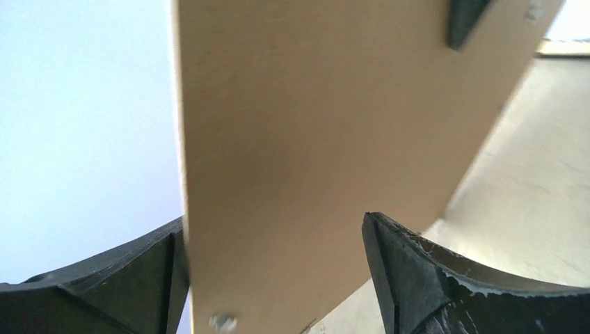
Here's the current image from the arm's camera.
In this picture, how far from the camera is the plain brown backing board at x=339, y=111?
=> 5.7 inches
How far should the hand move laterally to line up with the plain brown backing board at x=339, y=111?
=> Right by 1.1 inches
